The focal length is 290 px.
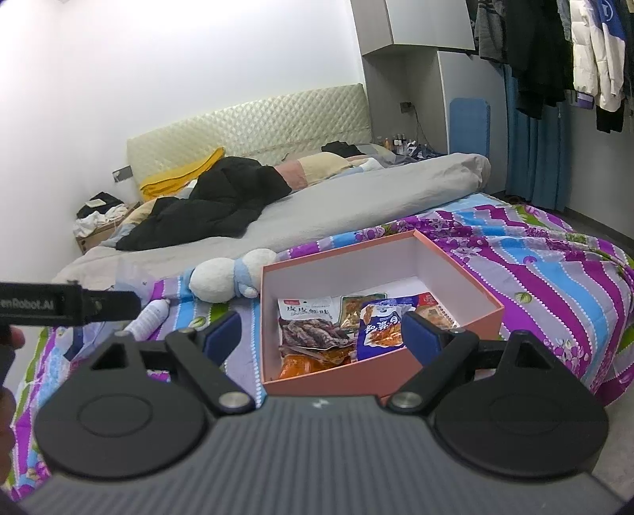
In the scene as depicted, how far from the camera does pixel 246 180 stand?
1085 millimetres

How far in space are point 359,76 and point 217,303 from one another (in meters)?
2.087

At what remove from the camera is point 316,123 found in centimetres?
202.1

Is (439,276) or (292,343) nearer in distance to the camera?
(292,343)

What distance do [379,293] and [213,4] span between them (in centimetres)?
232.5

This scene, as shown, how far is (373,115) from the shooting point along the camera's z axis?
2.134 m

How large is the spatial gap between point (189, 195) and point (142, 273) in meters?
0.570

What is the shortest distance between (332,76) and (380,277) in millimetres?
1931

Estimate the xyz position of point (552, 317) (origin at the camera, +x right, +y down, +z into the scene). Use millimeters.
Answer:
(440, 138, 421)

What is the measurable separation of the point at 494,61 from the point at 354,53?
3.752 ft

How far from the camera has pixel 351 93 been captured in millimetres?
2010

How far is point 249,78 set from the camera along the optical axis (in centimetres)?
185.9

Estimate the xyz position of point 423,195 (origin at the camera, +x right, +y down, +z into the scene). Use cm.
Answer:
(35.0, -17.1, 96.5)

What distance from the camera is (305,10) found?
1732 mm

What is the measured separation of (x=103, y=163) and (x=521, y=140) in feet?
11.150

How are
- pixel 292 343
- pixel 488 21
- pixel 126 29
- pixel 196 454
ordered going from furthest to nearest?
pixel 126 29
pixel 488 21
pixel 292 343
pixel 196 454

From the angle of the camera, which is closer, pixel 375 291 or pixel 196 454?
pixel 196 454

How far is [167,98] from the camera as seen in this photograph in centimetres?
174.7

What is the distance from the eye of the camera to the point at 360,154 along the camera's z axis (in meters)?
1.637

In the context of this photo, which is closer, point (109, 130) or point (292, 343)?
point (292, 343)

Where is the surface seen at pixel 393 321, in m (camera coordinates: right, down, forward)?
(0.118, 0.127, 0.467)

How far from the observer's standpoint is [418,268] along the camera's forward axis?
0.640 metres

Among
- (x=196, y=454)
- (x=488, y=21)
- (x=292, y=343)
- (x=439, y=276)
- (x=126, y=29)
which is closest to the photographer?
(x=196, y=454)
